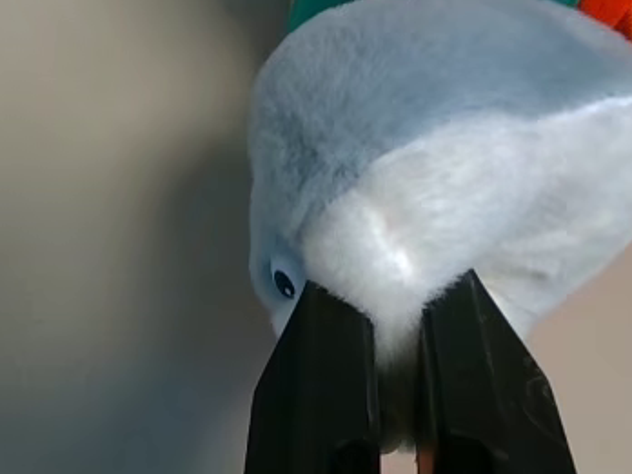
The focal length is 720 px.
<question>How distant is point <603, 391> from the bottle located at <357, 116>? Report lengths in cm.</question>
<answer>Not in the image</answer>
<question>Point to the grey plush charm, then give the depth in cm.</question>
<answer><480, 137>, 9.3 cm</answer>
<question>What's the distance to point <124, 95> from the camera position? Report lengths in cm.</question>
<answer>19.4</answer>
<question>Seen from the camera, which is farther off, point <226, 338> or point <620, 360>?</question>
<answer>point <620, 360></answer>
